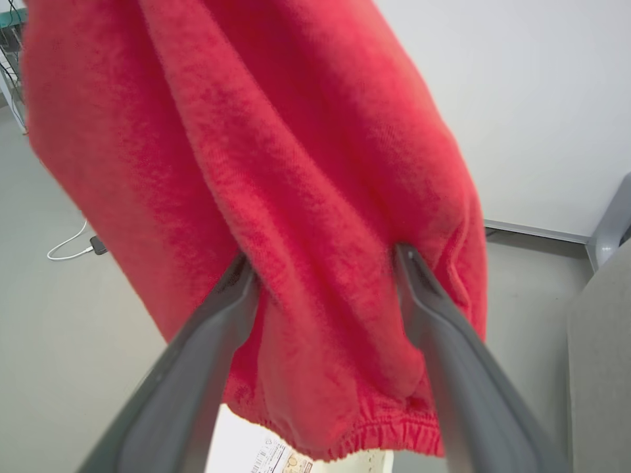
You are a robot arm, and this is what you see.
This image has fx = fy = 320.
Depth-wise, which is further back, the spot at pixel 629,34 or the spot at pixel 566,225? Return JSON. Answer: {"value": "spot at pixel 566,225"}
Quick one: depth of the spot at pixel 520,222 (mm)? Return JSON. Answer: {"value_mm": 647}
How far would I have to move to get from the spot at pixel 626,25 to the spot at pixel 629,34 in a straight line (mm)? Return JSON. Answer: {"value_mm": 13}
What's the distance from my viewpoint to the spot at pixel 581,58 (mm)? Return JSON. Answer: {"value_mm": 437}
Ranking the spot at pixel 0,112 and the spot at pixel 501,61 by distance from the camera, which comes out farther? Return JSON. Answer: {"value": "spot at pixel 0,112"}
